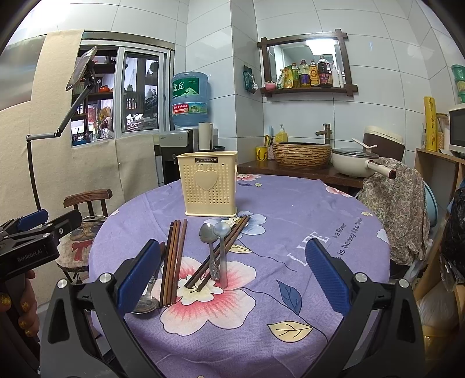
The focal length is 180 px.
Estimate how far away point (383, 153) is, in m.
0.74
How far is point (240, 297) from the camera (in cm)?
20.0
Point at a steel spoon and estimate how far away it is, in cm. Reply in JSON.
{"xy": [207, 235], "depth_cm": 34.0}
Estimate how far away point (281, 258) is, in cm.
27.0
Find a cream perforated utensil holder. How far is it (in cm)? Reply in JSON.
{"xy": [207, 174], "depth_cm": 41.2}
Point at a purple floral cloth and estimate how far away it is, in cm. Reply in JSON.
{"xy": [268, 324], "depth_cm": 15.2}
